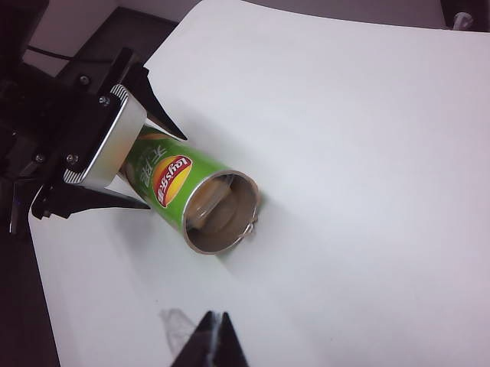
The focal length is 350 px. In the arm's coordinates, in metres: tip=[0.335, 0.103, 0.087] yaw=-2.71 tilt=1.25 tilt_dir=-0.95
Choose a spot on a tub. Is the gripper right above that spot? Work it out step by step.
Tub: pixel (172, 179)
Spot straight below the gripper: below the image
Gap right in the image: about -0.097 m
Gap up in the image: about 0.128 m
Image right, in the arm's axes = (cos(yaw), sin(yaw)) = (cos(-2.71), sin(-2.71)) = (-0.908, -0.418)
Image up, in the arm's axes = (-sin(yaw), cos(yaw)) = (0.418, -0.908)
Move = gap right * image right + gap up * image up = -0.097 * (-0.908, -0.418) + 0.128 * (0.418, -0.908) = (0.142, -0.076) m
Target = tip + move = (0.335, 0.103) + (0.142, -0.076) = (0.477, 0.027) m
Distance to move = sqrt(0.142^2 + (-0.076)^2) = 0.161 m
Lined up (within 0.02 m)? 0.161 >= 0.02, so no
